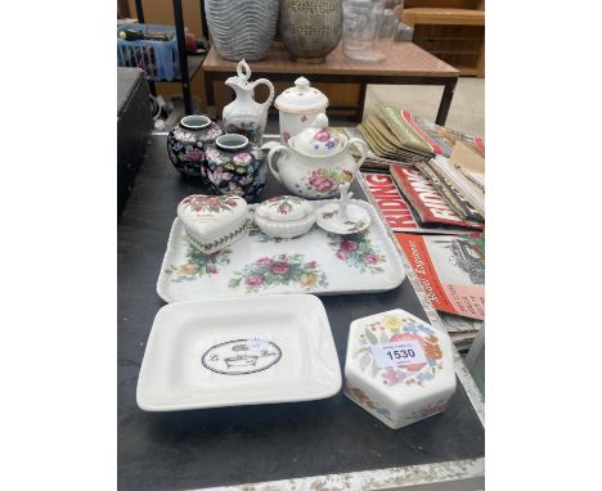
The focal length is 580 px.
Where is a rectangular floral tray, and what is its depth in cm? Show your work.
Location: (283, 264)
Opposite edges: (160, 274), (399, 256)
Apparent span = sqrt((399 - 160)**2 + (274 - 256)**2) = 240 px
True span ~ 28.7 cm
Depth = focal length * true span / apparent span = 580 * 28.7 / 240 = 69.4 cm
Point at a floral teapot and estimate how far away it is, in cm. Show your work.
Location: (317, 161)
Opposite edges: (272, 171), (367, 149)
Apparent span = sqrt((367 - 272)**2 + (171 - 149)**2) = 98 px
True span ~ 13.2 cm
Depth = focal length * true span / apparent span = 580 * 13.2 / 98 = 78.1 cm
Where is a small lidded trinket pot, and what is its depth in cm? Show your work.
Location: (399, 368)
Opposite edges: (358, 319), (436, 413)
Apparent span = sqrt((436 - 358)**2 + (413 - 319)**2) = 122 px
True span ~ 11.4 cm
Depth = focal length * true span / apparent span = 580 * 11.4 / 122 = 54.2 cm
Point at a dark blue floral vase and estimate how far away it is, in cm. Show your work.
Location: (236, 167)
Opposite edges: (215, 140), (259, 193)
Apparent span = sqrt((259 - 215)**2 + (193 - 140)**2) = 69 px
True span ~ 9.1 cm
Depth = focal length * true span / apparent span = 580 * 9.1 / 69 = 76.5 cm
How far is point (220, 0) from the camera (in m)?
1.15
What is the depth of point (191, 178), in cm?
87.0
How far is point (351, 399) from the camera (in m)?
0.55
